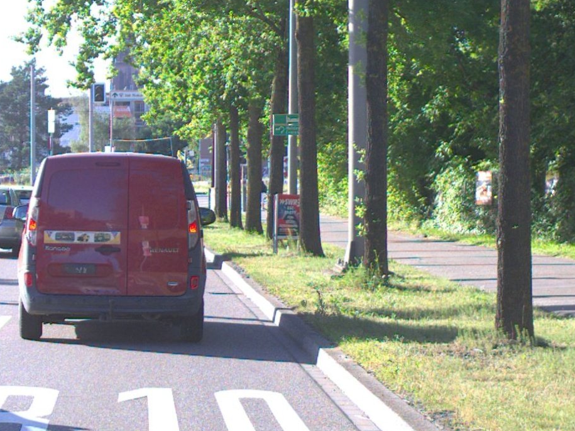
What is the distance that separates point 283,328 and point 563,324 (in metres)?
3.03

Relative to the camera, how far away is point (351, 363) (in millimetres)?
16394

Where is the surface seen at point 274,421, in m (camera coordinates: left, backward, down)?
(0.08, -13.34, 1.27)

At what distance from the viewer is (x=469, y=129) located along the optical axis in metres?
59.6

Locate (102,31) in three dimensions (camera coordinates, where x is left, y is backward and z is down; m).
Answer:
(5.14, -59.89, -5.10)

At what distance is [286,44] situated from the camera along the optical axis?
4791 cm

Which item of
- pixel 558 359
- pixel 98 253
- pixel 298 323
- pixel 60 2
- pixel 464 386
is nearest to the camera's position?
pixel 464 386

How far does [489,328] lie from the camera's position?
63.2 ft

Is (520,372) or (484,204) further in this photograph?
(484,204)

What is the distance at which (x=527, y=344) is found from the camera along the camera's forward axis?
17.2m

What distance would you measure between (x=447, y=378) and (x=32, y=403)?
279 cm

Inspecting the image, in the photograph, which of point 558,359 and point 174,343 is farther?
point 174,343

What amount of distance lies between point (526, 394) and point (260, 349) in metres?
5.69

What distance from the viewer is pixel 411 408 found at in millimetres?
13041

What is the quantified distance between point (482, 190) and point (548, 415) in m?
43.9

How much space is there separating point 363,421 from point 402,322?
6.62 meters

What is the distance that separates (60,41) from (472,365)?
45273 millimetres

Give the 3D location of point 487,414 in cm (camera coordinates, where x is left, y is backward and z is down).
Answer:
(-114, -1239, 113)

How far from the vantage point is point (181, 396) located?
14.8 meters

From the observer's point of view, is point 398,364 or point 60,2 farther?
point 60,2

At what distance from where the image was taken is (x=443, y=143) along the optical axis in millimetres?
60089

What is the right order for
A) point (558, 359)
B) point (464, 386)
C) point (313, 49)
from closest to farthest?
1. point (464, 386)
2. point (558, 359)
3. point (313, 49)

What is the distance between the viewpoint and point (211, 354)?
18494mm
